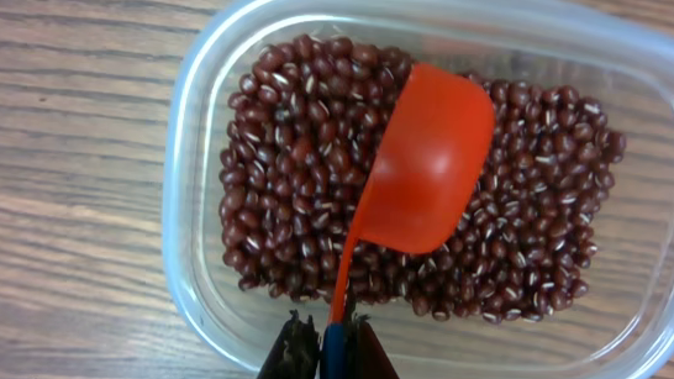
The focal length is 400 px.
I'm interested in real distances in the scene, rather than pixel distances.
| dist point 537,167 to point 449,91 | 49 millimetres. |
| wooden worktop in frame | True. |
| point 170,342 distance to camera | 197 millimetres. |
